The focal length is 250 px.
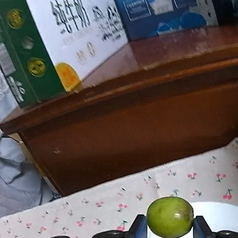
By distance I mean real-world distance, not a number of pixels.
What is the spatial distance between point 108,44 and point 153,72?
0.761 ft

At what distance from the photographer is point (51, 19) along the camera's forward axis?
1.215 ft

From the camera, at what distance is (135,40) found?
0.609 meters

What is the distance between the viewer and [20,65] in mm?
381

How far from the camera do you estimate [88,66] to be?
1.479 ft

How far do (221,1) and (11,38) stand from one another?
1.336 ft

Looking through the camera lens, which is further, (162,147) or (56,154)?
(56,154)

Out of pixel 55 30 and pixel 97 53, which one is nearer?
pixel 55 30

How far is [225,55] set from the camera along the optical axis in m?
0.300

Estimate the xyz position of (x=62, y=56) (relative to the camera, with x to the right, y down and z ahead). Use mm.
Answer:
(-92, -101, 385)

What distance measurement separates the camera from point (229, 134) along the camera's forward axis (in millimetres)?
369

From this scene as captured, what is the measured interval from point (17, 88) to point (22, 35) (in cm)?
9.7

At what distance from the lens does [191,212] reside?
134 mm

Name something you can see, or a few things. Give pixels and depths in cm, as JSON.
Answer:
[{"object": "green fruit", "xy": [169, 217], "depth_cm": 12.9}]

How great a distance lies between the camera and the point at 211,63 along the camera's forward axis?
31.0 cm

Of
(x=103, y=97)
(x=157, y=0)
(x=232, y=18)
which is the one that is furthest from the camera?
(x=157, y=0)

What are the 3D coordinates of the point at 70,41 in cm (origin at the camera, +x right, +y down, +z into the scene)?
(-8.6, -13.3, 40.8)

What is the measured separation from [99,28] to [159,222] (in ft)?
1.493
